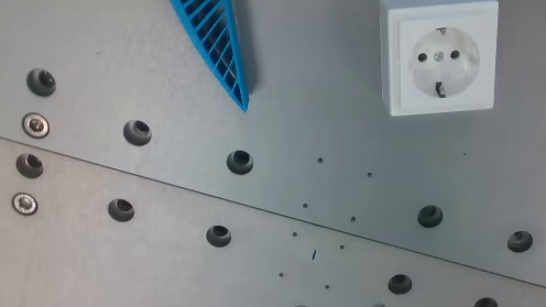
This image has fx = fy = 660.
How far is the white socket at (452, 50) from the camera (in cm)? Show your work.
Real span: about 6.4 cm
Opposite edges: (382, 53), (495, 49)
Apparent span = sqrt((495 - 382)^2 + (53 - 49)^2) = 113 px
Depth = focal length * real span / apparent span = 660 * 6.4 / 113 = 37.4 cm
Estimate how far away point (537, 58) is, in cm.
42.7
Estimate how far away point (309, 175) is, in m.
0.464
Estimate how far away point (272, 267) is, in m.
0.499
